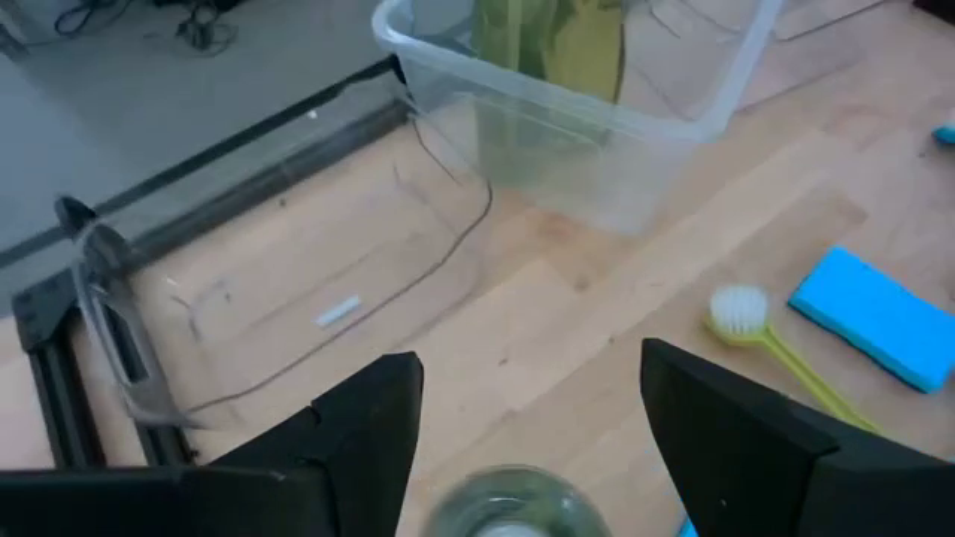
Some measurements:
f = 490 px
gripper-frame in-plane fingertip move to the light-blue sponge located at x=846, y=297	0.266 metres to the right and 0.085 metres down
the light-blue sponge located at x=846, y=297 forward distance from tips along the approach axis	0.239 metres
